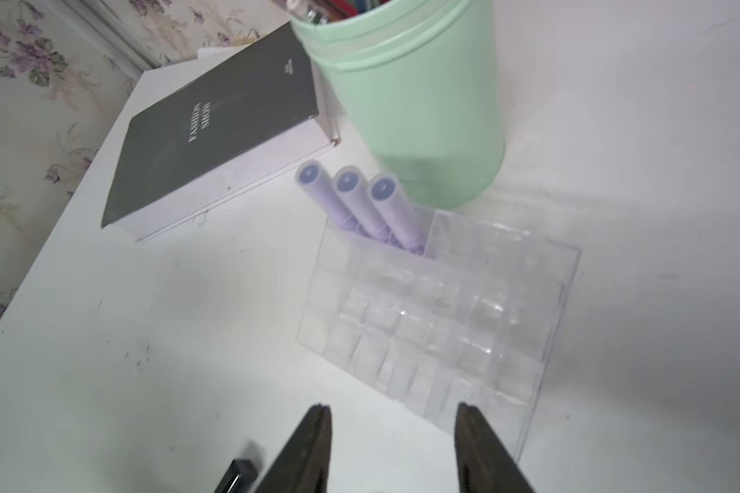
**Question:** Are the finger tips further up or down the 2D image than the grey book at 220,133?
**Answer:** down

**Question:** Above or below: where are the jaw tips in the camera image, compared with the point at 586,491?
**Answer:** above

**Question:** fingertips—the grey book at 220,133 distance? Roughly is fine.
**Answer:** 34cm

